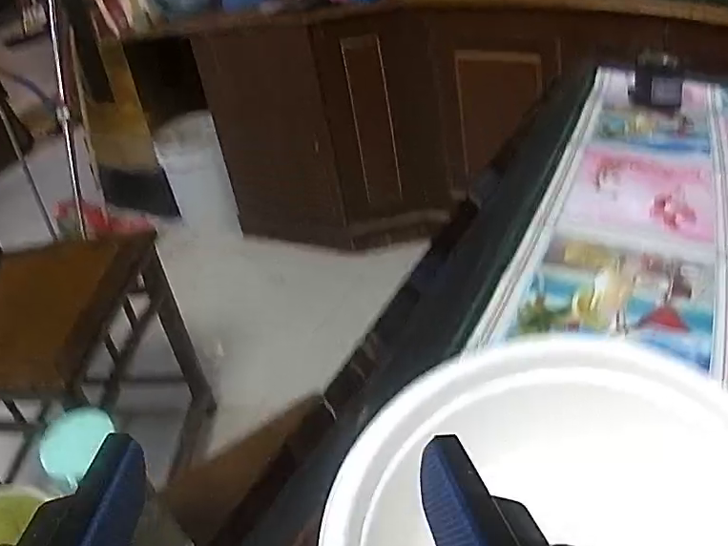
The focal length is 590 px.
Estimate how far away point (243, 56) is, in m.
1.511
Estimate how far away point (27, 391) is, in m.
0.782
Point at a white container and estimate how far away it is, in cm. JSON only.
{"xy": [191, 156], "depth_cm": 186.1}
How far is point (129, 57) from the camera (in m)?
1.855
